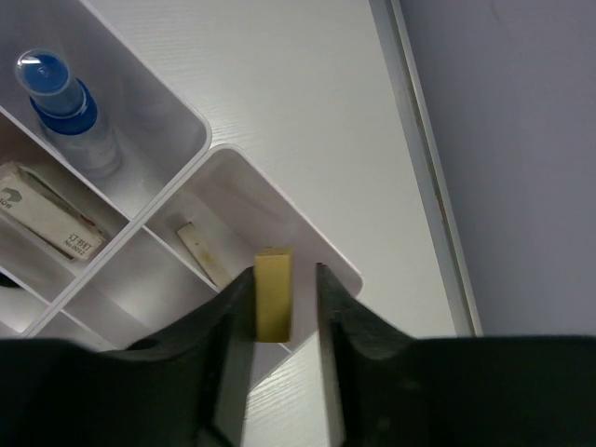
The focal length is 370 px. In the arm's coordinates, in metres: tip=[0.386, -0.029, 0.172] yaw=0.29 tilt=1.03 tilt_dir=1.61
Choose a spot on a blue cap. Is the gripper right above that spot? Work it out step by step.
Blue cap: at (62, 102)
Where the gripper would land: (286, 273)
Offset right in the image ~ -0.086 m
Offset up in the image ~ 0.066 m
Image right, in the arm's axes = (cos(yaw), sin(yaw)) = (cos(0.29), sin(0.29)) = (0.958, 0.286)
Image up, in the arm's axes = (-sin(yaw), cos(yaw)) = (-0.286, 0.958)
Move = offset right * image right + offset up * image up = -0.086 * (0.958, 0.286) + 0.066 * (-0.286, 0.958) = (-0.101, 0.039) m
Target = tip + move = (0.386, -0.029) + (-0.101, 0.039) = (0.285, 0.010) m
Distance to move = sqrt((-0.101)**2 + 0.039**2) = 0.108 m
Lined up (within 0.02 m)? 0.108 >= 0.02, so no
